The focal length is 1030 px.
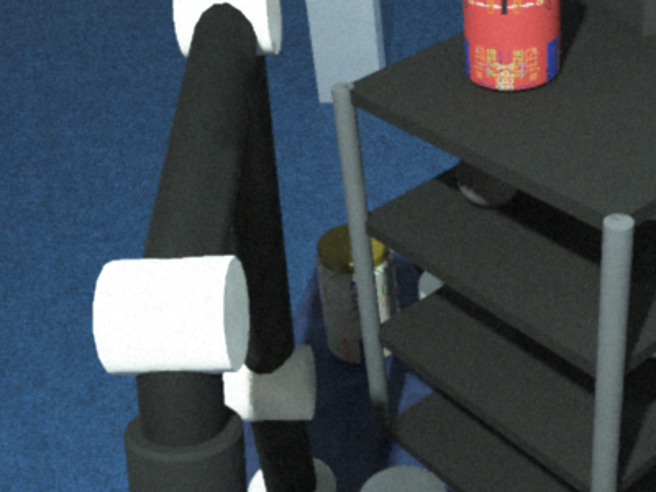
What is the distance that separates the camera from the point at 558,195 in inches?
27.17

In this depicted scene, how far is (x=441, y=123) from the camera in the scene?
2.562ft

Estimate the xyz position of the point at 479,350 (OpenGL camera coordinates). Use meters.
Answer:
(0.141, -0.097, -0.958)

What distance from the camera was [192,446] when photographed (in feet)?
1.925

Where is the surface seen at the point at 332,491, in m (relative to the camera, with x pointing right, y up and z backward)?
(0.004, -0.233, -0.986)

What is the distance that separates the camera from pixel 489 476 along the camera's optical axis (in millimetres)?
1004

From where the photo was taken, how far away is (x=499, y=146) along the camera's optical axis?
744 mm

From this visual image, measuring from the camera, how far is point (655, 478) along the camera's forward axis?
3.209 feet

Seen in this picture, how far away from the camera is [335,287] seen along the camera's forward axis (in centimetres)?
111.2

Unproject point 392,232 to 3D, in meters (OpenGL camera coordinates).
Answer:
(0.057, 0.012, -0.901)

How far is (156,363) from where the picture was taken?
56.5 cm

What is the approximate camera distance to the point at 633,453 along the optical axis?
83.7 cm
